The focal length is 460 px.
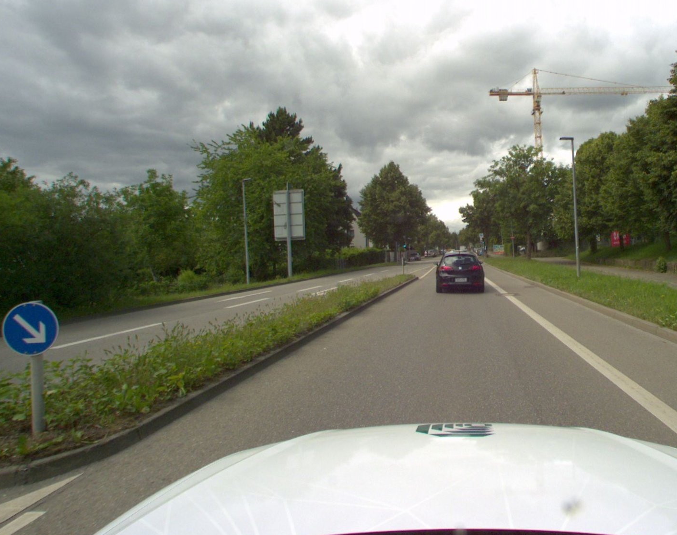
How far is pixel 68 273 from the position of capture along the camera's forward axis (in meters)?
15.7

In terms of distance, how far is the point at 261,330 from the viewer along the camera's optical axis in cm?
754

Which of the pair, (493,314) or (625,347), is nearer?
(625,347)

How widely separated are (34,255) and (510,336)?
12.9 metres

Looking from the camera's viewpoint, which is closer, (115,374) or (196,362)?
(115,374)

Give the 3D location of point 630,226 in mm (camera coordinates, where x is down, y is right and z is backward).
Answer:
(-2496, 18366, -25975)

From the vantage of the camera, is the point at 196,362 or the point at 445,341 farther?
the point at 445,341

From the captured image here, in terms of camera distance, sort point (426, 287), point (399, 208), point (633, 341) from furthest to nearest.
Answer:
1. point (399, 208)
2. point (426, 287)
3. point (633, 341)

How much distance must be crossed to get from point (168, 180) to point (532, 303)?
5172cm

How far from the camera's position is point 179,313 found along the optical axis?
15870 mm

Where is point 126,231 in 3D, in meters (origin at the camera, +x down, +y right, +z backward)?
(-1.17, -6.36, -16.62)

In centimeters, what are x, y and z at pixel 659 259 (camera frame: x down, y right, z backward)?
(-36, 1876, -2376)

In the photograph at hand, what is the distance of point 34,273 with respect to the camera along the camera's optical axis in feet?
48.0

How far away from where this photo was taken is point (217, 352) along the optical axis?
6694mm

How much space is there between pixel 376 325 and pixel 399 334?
1.31 metres

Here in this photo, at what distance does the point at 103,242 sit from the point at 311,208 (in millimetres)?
21720

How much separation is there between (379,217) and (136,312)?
44.4 meters

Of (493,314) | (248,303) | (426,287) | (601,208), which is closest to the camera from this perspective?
(493,314)

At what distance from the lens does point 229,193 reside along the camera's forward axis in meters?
37.7

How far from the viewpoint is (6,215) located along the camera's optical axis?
1324cm

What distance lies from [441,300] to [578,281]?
217 inches

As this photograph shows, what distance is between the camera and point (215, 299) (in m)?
21.1

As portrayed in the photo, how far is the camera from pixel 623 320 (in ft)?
27.8
